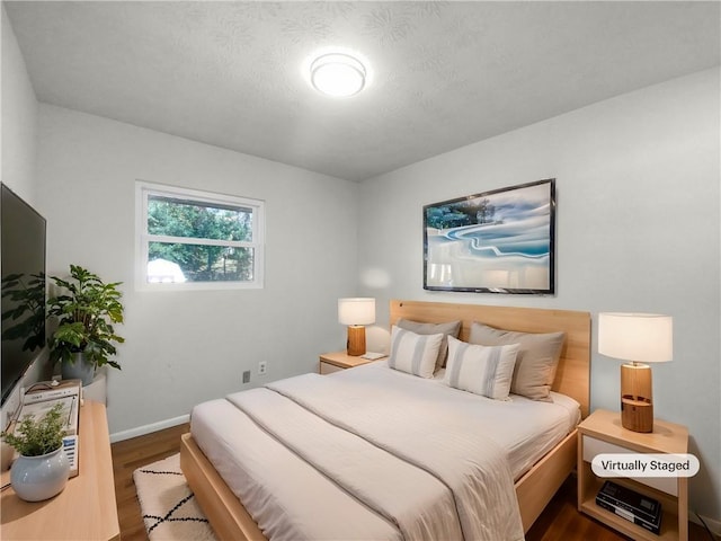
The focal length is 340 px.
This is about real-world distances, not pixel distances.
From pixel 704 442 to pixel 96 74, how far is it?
4177mm

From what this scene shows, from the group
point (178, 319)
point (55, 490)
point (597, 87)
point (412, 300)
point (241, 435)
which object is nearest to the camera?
point (55, 490)

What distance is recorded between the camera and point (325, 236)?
157 inches

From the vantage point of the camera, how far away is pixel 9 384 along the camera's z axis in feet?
3.96

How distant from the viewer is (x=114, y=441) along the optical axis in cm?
266

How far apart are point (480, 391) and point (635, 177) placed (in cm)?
172

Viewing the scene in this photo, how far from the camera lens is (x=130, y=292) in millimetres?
2750

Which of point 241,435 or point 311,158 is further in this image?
point 311,158

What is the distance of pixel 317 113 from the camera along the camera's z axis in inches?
99.0

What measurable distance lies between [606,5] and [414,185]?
2.16 metres

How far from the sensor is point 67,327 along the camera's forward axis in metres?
2.13

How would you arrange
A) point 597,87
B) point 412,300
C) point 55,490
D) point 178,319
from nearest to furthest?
point 55,490 → point 597,87 → point 178,319 → point 412,300

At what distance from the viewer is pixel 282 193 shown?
3645 millimetres

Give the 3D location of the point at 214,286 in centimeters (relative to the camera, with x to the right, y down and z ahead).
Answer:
(-141, 16, 325)

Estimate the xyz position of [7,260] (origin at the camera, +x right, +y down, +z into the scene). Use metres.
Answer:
(-1.24, -0.03, 1.18)

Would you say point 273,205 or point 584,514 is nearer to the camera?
point 584,514

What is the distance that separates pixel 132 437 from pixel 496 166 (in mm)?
3770

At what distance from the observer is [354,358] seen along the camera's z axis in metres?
3.37

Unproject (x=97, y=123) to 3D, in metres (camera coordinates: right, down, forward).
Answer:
(-2.02, -1.13, 2.59)

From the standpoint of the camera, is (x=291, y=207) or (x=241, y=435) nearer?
(x=241, y=435)

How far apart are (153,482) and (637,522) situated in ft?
9.18

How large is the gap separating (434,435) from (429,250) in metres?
2.03

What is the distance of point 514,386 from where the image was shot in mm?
2305
